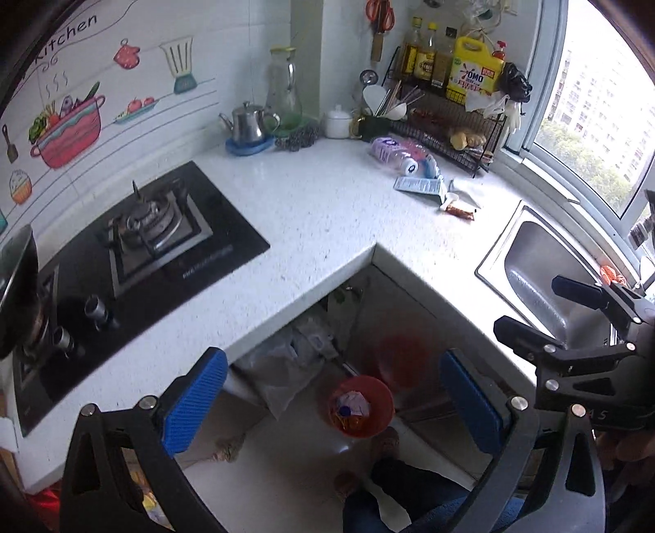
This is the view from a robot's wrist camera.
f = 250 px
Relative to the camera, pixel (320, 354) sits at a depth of 899mm.
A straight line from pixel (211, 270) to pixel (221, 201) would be 165mm long.
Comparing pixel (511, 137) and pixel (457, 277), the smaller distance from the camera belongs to pixel (457, 277).
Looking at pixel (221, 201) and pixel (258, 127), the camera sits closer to pixel (221, 201).
